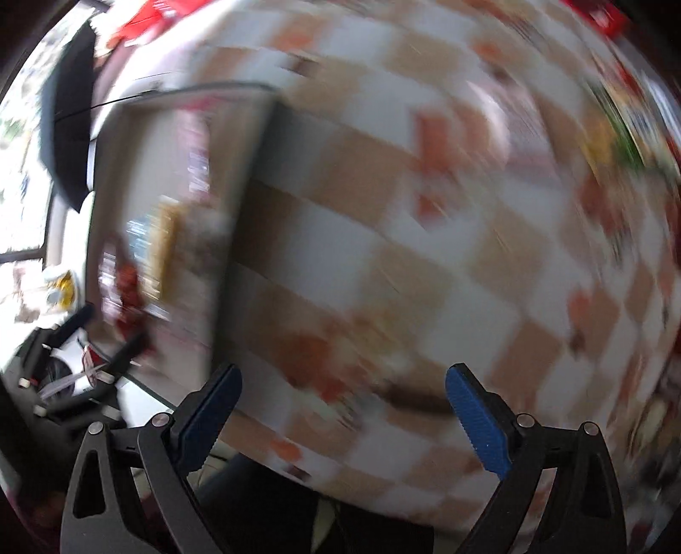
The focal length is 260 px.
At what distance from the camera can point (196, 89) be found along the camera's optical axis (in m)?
0.133

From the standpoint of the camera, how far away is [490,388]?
0.137 m

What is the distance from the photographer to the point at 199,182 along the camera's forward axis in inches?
5.77

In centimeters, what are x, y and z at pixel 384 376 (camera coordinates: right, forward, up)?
(2.6, 14.8, -5.0)

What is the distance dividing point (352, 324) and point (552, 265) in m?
0.130

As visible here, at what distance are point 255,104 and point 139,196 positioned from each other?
0.389ft

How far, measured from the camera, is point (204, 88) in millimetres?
132

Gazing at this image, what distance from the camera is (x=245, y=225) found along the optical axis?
0.489 feet

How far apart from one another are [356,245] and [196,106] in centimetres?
16.6

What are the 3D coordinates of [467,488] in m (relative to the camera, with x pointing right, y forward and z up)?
(0.103, 0.149, -0.159)

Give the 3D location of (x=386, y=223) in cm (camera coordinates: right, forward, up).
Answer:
(2.5, 13.6, 3.7)

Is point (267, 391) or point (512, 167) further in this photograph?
point (267, 391)

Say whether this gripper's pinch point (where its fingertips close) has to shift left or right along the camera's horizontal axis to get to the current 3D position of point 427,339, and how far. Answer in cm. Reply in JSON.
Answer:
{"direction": "right", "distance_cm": 4.8}

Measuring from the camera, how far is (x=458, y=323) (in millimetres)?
136

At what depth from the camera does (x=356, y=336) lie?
5.79 inches

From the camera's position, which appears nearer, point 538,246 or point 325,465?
point 538,246

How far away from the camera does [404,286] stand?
0.139 m

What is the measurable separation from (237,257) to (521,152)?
0.190 metres

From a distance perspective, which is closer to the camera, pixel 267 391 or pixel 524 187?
pixel 524 187

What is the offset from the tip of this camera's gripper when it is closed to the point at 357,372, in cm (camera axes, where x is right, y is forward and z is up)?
(0.9, 2.1, -1.1)

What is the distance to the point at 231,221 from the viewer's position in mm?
150

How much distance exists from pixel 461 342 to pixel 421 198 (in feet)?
0.276

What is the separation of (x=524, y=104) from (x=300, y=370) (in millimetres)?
233

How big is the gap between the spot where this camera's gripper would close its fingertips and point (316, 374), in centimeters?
3.4

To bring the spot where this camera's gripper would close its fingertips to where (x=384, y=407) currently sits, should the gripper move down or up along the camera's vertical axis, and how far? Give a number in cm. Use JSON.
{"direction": "down", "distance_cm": 3.5}
